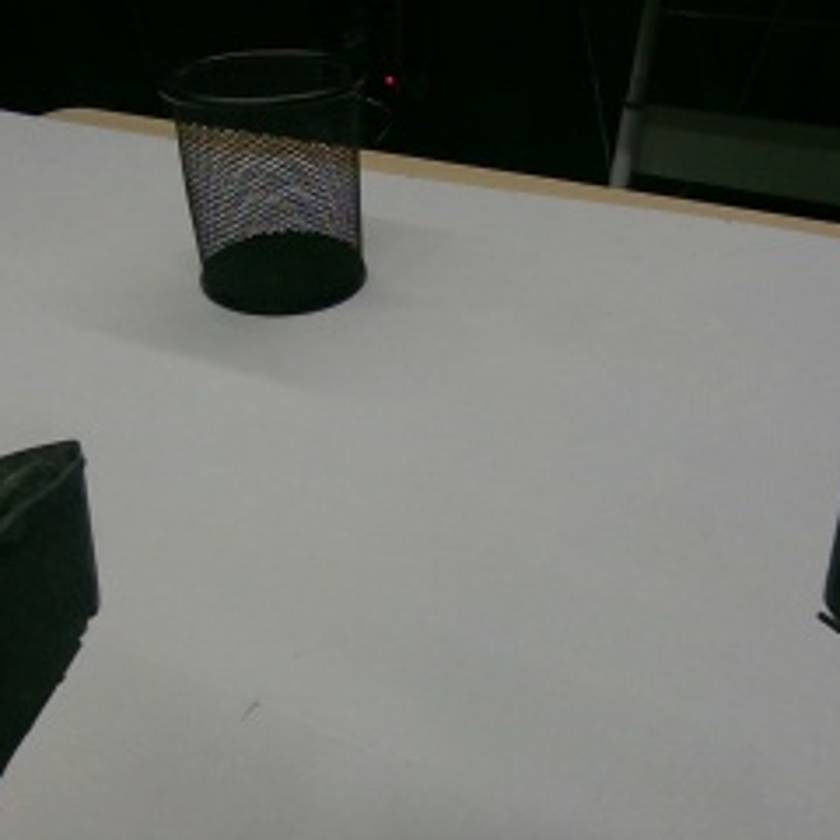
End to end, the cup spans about 12.8 cm.
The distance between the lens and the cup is 29.5 cm.
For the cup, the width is 7.5 cm.
